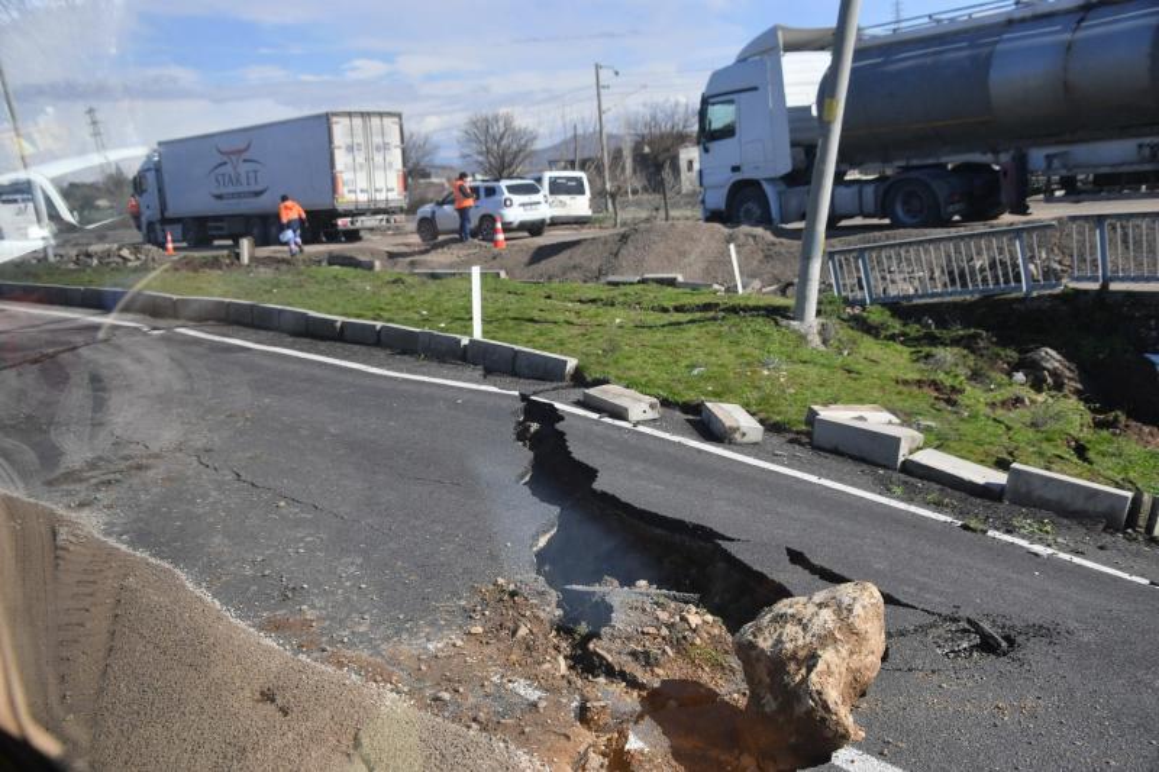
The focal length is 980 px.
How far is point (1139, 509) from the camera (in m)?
6.535
